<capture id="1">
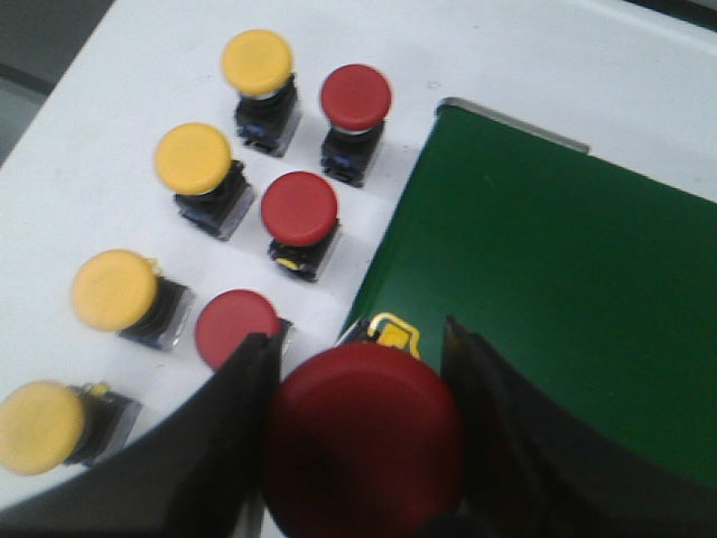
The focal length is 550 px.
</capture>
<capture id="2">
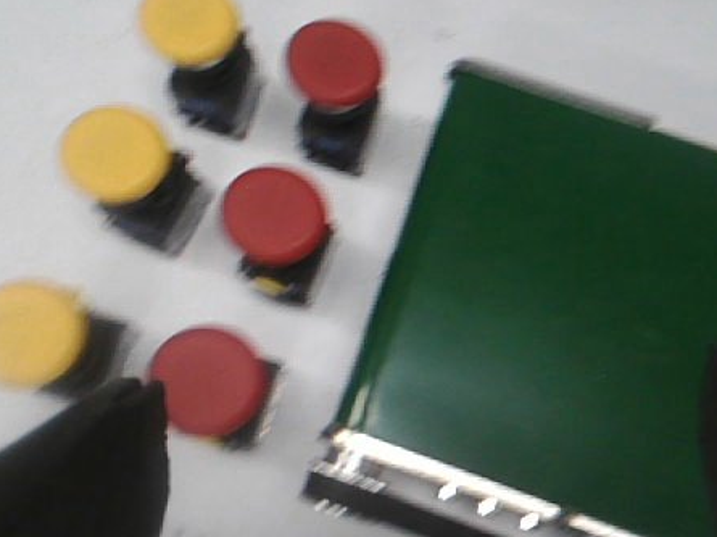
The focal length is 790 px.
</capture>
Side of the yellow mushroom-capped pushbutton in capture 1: left.
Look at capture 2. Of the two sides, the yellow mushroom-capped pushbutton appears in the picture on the left.
